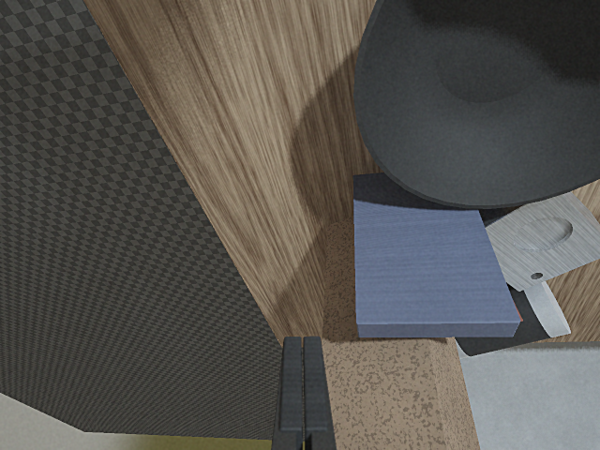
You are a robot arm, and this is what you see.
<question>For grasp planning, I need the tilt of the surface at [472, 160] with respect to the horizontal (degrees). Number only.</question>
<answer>53</answer>
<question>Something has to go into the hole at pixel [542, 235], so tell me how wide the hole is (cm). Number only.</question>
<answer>3.7</answer>
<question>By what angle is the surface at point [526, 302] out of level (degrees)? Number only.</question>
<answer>69</answer>
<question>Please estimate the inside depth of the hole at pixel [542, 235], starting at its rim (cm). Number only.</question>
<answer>0.3</answer>
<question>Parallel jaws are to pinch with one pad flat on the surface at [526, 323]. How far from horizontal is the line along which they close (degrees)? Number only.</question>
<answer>55</answer>
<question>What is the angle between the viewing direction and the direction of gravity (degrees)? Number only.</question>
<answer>46</answer>
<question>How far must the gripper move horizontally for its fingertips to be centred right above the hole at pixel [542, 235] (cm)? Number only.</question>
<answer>17.0</answer>
